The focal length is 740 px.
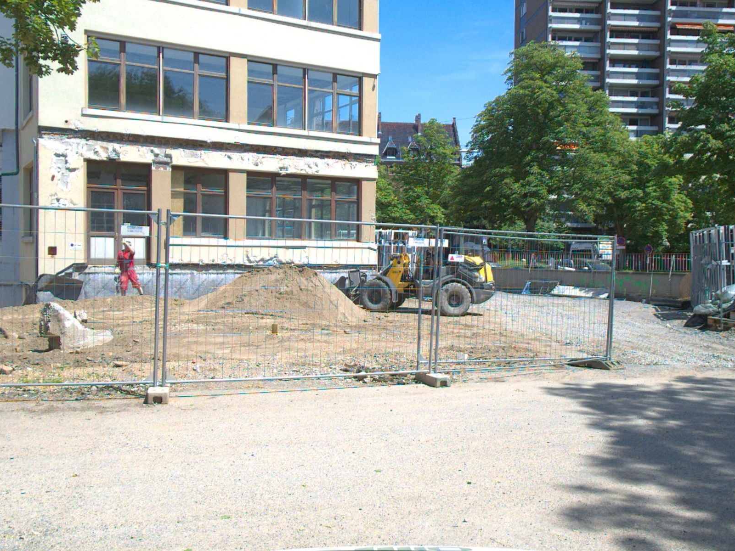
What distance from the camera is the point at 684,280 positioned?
93.9ft

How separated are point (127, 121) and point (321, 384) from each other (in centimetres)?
1977

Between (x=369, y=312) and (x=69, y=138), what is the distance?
12652 mm

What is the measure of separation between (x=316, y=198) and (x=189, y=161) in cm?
547

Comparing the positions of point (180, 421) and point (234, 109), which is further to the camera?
point (234, 109)

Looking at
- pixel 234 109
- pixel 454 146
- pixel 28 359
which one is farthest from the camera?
pixel 454 146

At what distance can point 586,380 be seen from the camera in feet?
33.3

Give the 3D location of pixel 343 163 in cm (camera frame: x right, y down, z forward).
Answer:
(-99, -445, 3088)

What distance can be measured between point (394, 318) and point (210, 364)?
9765mm

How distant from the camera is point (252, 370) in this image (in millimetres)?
10490

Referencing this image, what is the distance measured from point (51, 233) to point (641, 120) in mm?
66463

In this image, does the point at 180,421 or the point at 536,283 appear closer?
the point at 180,421

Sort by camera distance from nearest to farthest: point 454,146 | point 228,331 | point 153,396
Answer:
point 153,396
point 228,331
point 454,146

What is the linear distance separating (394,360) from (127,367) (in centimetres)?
411

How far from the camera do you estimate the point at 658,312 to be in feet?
74.4

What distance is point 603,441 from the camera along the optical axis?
661 cm

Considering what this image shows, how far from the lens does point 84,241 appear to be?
84.6 ft

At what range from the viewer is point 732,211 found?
101 feet

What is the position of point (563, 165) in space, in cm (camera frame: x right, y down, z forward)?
(1135, -602, 4272)

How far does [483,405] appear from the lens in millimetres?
8355

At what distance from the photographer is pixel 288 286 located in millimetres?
19381

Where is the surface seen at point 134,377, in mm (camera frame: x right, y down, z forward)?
(-3020, 1260, 9648)

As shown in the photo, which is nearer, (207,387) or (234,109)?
(207,387)
